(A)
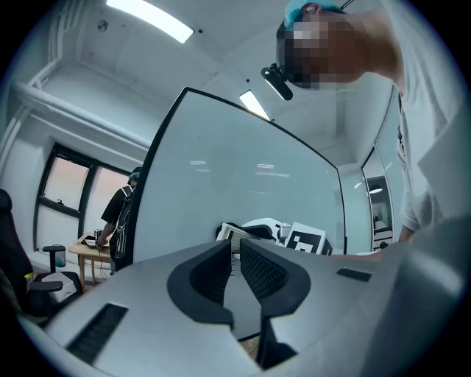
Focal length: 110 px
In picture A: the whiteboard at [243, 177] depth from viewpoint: 13 inches
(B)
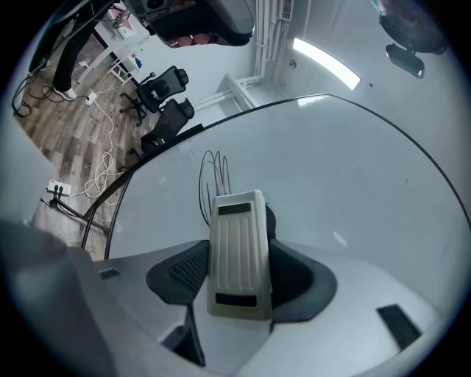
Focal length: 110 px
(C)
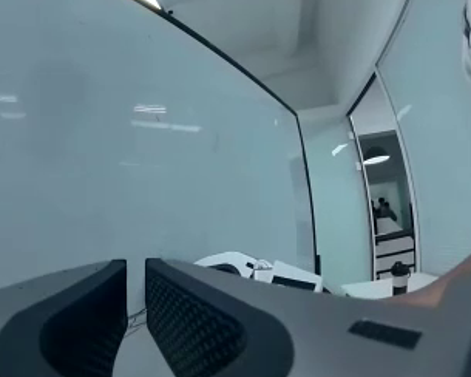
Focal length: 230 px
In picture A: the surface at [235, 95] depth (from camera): 63 inches
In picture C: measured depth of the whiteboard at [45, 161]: 8 inches
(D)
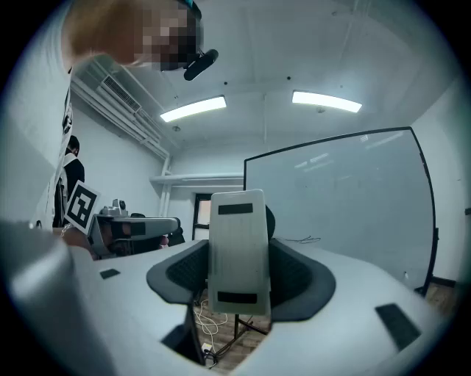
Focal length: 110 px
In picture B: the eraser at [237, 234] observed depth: 3 inches
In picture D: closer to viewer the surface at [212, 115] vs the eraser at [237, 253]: The eraser at [237, 253]
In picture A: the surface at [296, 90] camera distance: 56 inches
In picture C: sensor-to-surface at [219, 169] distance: 19 inches
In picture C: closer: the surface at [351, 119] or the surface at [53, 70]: The surface at [53, 70]
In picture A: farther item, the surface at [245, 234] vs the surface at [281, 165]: The surface at [281, 165]
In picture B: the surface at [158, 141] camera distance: 35 inches
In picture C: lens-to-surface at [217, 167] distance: 18 inches
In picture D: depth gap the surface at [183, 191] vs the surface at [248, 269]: 104 inches
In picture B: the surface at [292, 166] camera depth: 6 inches
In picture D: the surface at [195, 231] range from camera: 103 inches
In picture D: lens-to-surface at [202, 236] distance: 102 inches
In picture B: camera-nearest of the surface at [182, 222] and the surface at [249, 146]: The surface at [182, 222]
